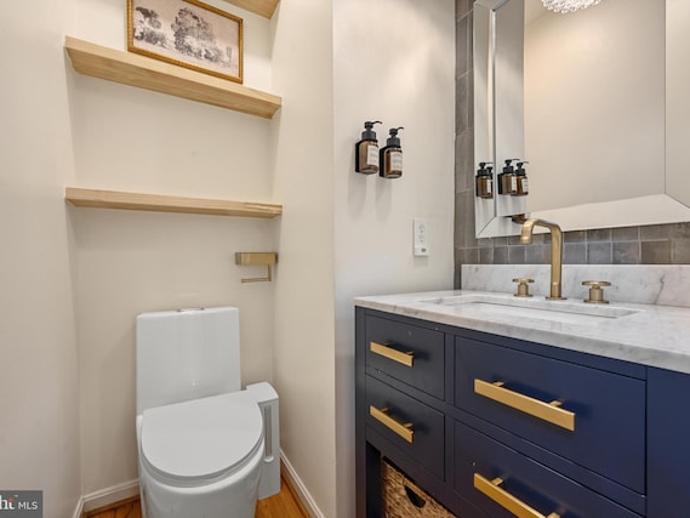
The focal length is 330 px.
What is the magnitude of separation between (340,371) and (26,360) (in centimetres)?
93

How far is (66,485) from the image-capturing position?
1187mm

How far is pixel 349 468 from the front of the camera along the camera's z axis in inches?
48.8

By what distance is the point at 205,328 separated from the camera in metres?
1.53

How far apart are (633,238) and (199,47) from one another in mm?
1995

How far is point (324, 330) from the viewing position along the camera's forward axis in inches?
50.9

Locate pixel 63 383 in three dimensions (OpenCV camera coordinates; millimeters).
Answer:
(-1020, 453, 1187)

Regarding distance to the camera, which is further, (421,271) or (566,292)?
(421,271)

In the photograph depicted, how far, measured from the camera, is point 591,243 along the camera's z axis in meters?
1.07

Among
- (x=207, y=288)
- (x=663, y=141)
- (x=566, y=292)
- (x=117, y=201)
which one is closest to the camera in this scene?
(x=663, y=141)

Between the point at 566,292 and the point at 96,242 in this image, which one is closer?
the point at 566,292

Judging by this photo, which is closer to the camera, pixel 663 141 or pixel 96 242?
pixel 663 141

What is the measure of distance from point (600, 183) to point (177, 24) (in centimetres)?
194

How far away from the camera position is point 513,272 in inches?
50.5

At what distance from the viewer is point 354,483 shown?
1.24 m

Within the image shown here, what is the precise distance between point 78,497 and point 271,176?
1.68 m

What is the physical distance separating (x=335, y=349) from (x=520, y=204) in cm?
93

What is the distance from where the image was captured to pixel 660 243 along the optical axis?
936 mm

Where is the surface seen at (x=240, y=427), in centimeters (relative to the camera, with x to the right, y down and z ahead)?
(-39, 62, 121)

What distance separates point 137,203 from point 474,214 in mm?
1437

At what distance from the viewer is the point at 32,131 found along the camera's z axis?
3.16 ft

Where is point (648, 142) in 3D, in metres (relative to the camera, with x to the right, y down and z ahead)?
(0.90, -0.34, 0.96)

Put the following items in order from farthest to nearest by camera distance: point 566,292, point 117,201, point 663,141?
point 117,201 > point 566,292 > point 663,141
